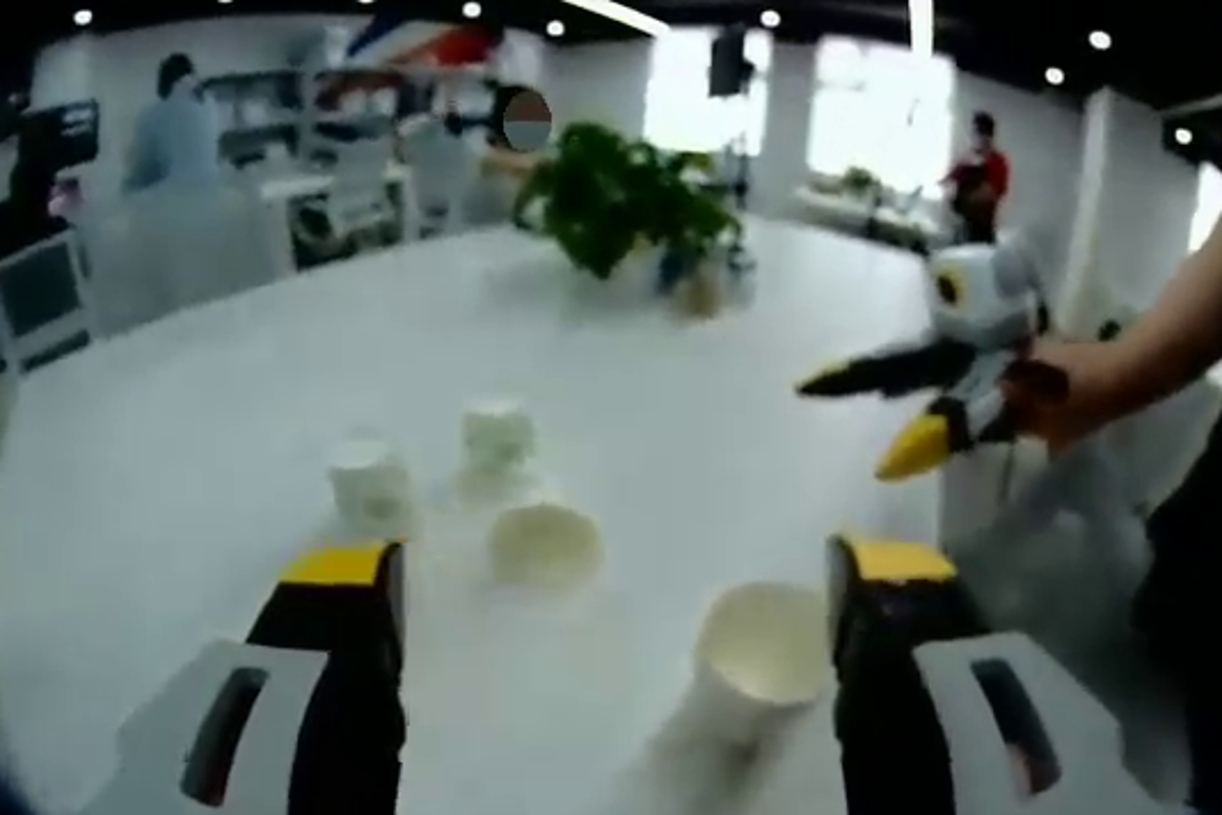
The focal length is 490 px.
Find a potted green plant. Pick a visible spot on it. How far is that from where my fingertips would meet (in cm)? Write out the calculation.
Where the fingertips would meet: at (596, 525), depth ≈ 12.4 cm
Potted green plant: at (612, 198), depth ≈ 70.7 cm
Forward = object depth - fingertip depth = 70.7 - 12.4 = 58.3 cm
Right of the fingertips ≈ 1.2 cm
Down from the fingertips ≈ -25.8 cm
Straight-line distance = √(forward² + right² + down²) = √(58.3² + 1.2² + (-25.8)²) = 63.8 cm
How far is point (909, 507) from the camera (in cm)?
39.9
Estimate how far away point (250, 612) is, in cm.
23.9
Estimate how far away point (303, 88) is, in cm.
371.6
